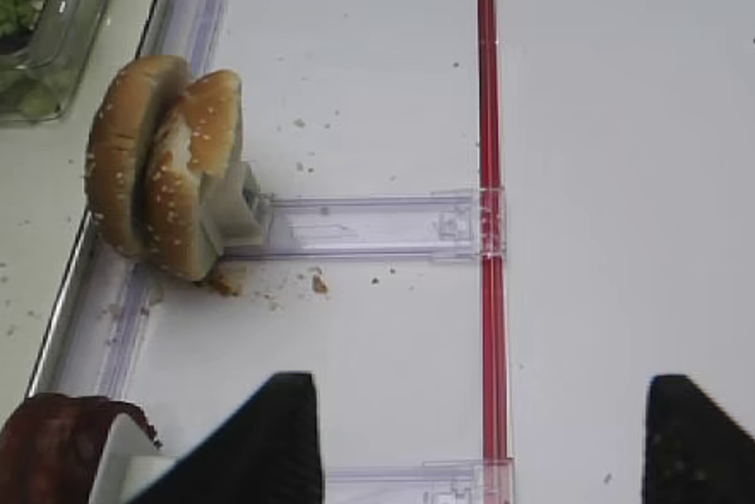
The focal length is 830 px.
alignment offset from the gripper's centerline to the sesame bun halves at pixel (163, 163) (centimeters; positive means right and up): (-12.0, -3.3)
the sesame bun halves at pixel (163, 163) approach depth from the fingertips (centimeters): 19.7
